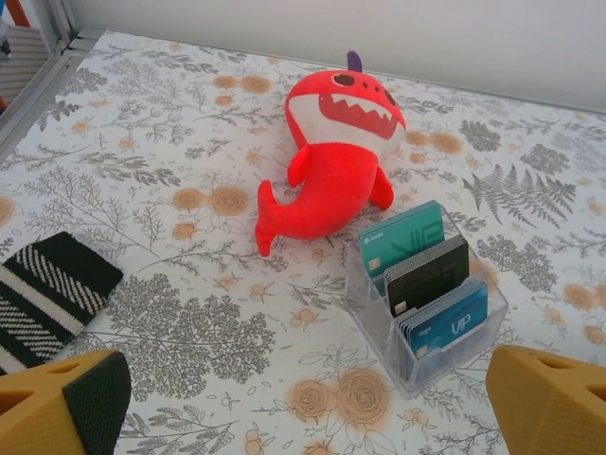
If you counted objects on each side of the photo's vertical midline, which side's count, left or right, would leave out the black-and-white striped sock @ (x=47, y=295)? Right.
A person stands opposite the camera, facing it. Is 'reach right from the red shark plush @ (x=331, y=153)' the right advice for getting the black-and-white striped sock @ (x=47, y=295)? Yes.
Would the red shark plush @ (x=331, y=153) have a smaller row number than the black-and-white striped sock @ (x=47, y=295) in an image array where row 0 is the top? Yes.
